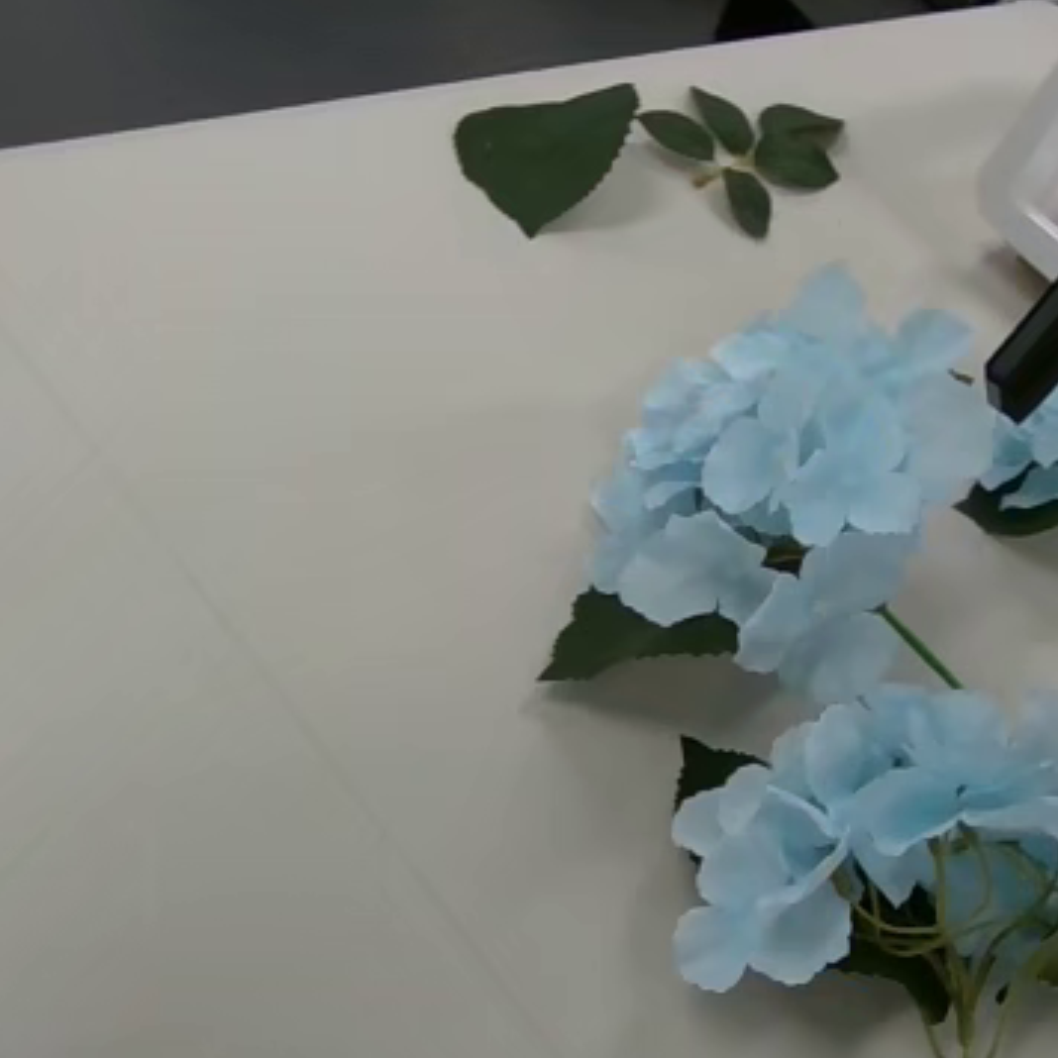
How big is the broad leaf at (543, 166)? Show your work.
True size ≈ 7.0 cm
Edges: (470, 180), (619, 153)
Size in pixels = √((619 - 470)² + (180 - 153)²) = 151 px
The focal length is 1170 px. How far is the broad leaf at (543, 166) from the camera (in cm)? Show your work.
Distance from the camera = focal length · true size / size in pixels = 1170 · 7.0 / 151 = 54.2 cm
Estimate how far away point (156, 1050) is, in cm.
29.0
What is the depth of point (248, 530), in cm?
38.6
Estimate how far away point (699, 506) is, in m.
0.40
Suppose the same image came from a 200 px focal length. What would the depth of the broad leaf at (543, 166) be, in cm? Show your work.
Distance from the camera = focal length · true size / size in pixels = 200 · 7.0 / 151 = 9.3 cm
